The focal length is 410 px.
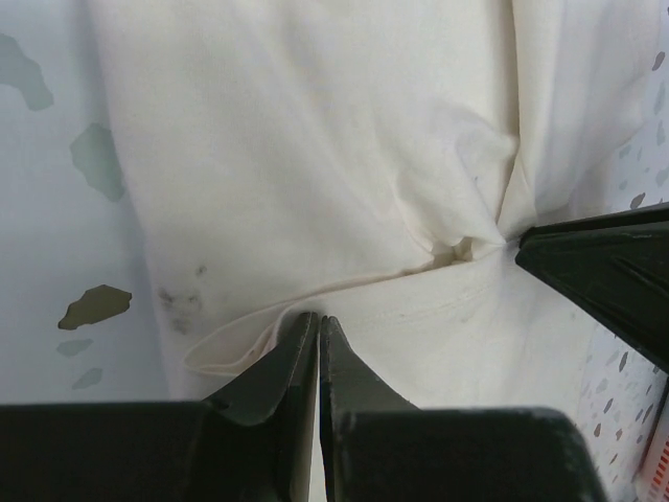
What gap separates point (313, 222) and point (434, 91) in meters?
0.067

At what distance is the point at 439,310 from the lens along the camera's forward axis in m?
0.177

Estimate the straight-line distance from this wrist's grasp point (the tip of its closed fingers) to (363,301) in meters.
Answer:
0.019

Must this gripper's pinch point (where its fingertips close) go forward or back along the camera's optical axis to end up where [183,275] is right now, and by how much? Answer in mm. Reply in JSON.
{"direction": "back", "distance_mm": 26}

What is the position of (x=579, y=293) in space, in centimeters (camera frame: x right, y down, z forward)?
(9.9, 1.6, 16.8)

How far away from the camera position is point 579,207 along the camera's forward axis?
22.5cm

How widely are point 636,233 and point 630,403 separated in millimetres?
346

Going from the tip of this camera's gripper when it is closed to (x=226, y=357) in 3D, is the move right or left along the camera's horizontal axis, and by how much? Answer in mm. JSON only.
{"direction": "left", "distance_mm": 30}

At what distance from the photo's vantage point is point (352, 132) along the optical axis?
5.31 inches

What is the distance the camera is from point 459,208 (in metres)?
0.159

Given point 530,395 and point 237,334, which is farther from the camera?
point 530,395

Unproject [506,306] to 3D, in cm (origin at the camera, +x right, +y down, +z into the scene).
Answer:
(8.5, 2.7, 20.9)

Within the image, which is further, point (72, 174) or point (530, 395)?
point (530, 395)

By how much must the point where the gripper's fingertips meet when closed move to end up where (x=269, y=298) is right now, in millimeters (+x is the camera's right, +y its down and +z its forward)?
(-16, -9, -9)

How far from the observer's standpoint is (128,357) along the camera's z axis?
0.408 feet

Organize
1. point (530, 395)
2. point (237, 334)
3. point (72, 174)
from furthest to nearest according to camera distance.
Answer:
point (530, 395) > point (237, 334) > point (72, 174)

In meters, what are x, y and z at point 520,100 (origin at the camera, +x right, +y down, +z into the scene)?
(0.076, -0.066, 0.173)

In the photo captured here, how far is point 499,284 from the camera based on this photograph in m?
0.197

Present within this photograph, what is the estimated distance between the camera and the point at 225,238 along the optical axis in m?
0.124

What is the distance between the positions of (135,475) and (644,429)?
58.3 centimetres

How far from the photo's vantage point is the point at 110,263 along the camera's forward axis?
0.114m

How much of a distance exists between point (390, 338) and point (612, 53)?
17.2 cm

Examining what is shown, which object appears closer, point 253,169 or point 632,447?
point 253,169

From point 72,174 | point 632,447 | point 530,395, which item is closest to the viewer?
point 72,174

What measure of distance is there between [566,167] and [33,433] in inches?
8.73

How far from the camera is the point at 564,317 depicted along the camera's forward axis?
254mm

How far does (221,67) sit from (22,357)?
0.095 m
